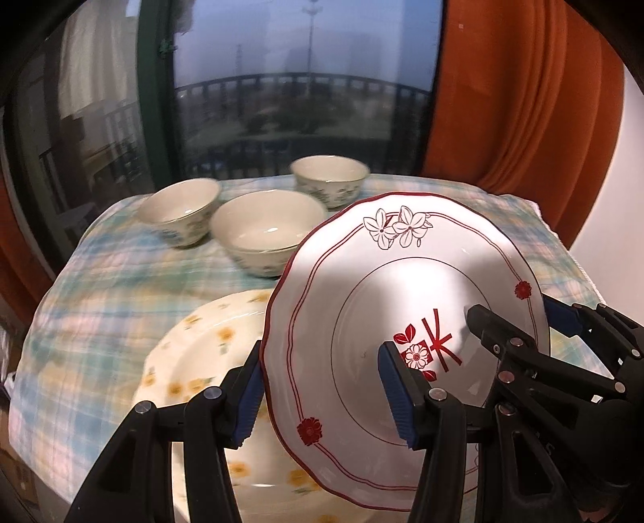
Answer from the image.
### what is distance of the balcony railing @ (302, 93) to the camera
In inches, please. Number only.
19.6

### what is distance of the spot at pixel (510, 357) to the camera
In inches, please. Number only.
3.4

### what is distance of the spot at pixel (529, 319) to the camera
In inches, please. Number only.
4.6

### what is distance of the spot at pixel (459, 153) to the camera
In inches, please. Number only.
19.1

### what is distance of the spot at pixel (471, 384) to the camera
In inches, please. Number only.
4.7

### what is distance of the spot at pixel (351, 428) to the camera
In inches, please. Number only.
4.0

